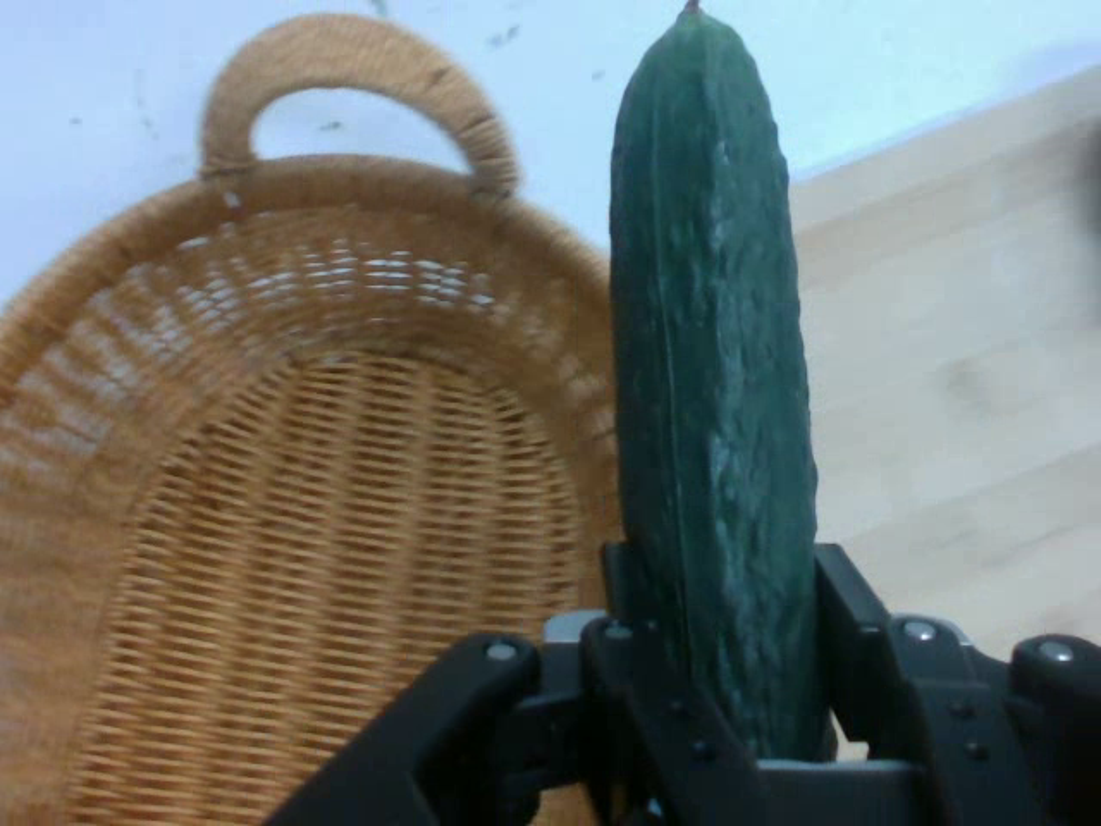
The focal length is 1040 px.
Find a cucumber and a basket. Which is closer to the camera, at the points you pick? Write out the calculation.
Cucumber: at (713, 413), depth: about 15.7 cm
Basket: at (307, 420), depth: about 40.9 cm
Depths: 15.7 < 40.9
Answer: cucumber
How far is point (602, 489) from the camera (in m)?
0.385
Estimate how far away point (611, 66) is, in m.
0.454
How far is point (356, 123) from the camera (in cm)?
45.3
